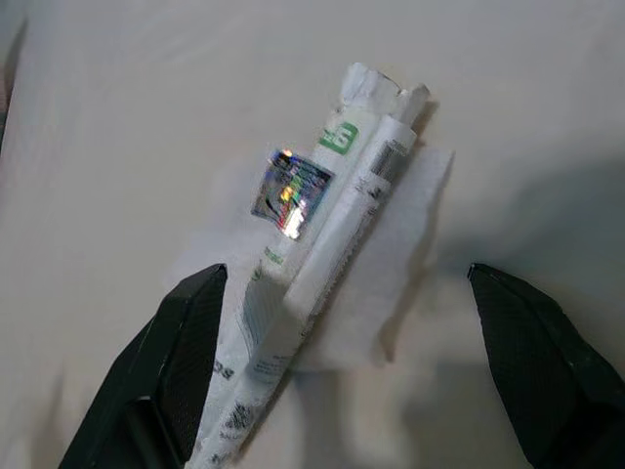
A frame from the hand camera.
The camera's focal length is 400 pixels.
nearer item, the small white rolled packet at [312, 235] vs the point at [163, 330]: the point at [163, 330]
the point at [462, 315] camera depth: 9.6cm
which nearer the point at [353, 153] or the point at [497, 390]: the point at [497, 390]
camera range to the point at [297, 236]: 11.4cm
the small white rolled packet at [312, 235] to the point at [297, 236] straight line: 0.5cm
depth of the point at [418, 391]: 9.7cm
